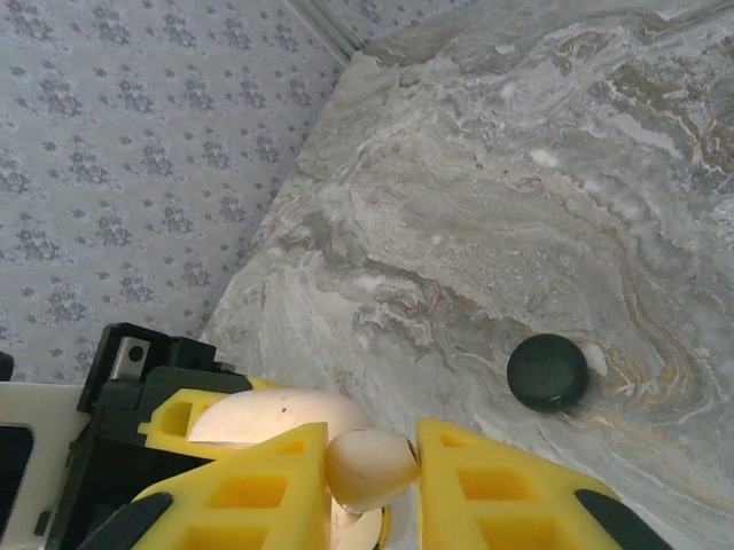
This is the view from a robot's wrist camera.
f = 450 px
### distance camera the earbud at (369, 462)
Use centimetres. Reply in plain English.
Looking through the camera, the earbud at (369, 462) is about 8.4 centimetres away.

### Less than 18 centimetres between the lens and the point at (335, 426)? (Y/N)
Y.

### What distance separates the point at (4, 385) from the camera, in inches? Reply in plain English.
The distance between the lens and the point at (4, 385) is 5.5 inches.

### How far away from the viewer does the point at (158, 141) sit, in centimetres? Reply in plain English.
The camera is separated from the point at (158, 141) by 62.8 centimetres.

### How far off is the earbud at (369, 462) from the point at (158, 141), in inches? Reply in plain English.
A string stretched from the point at (158, 141) to the earbud at (369, 462) would measure 26.0 inches.

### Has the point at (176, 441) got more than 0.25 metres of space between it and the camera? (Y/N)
N.

